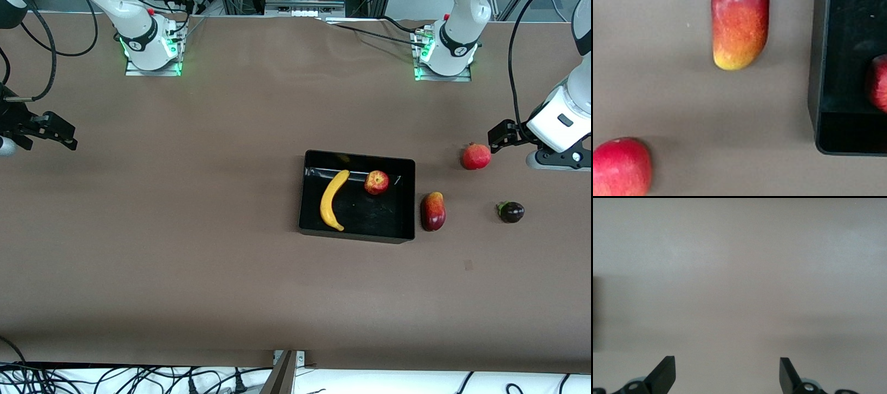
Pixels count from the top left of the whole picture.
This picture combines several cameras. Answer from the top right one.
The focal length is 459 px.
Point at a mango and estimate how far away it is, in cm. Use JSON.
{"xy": [741, 14], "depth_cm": 47.6}
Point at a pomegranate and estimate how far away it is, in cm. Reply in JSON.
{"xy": [618, 174], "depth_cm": 51.2}
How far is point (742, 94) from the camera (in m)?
0.551
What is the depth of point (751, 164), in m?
0.568
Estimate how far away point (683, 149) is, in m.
0.567
